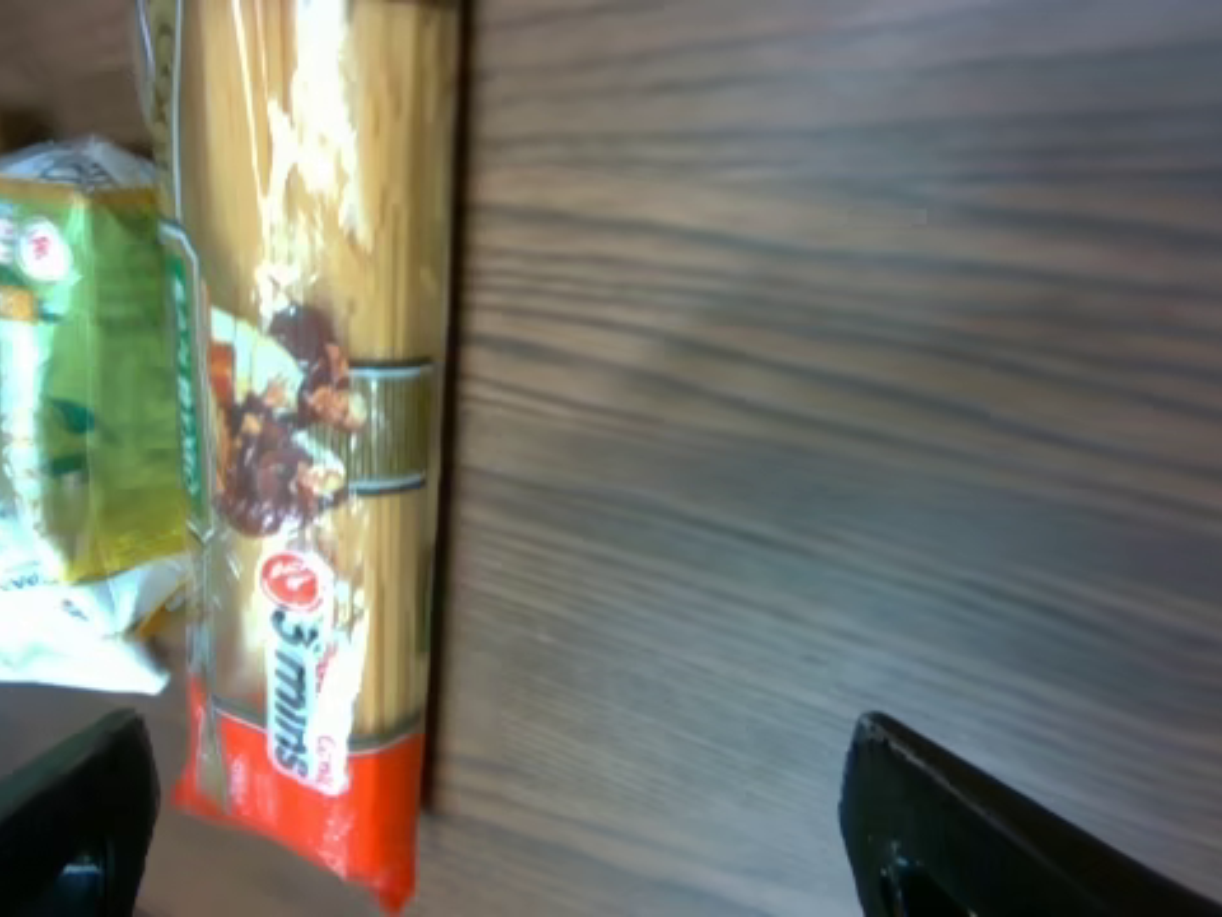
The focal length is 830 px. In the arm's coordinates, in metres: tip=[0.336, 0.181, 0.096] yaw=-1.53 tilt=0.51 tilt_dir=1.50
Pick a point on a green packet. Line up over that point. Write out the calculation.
Green packet: at (62, 199)
Going straight down, the gripper lands at: (725, 466)
Offset right in the picture: about -0.158 m
Offset up in the picture: about 0.051 m
Picture right, in the arm's axes = (cos(yaw), sin(yaw)) = (cos(-1.53), sin(-1.53)) = (0.041, -0.999)
Picture up, in the arm's axes = (-sin(yaw), cos(yaw)) = (0.999, 0.041)
Move = offset right * picture right + offset up * picture up = -0.158 * (0.041, -0.999) + 0.051 * (0.999, 0.041) = (0.044, 0.160) m
Goal = tip + move = (0.336, 0.181) + (0.044, 0.160) = (0.380, 0.341) m
Length of the move = sqrt(0.044^2 + 0.160^2) = 0.166 m
Lined up before moving (within 0.02 m)? 0.166 >= 0.02, so no
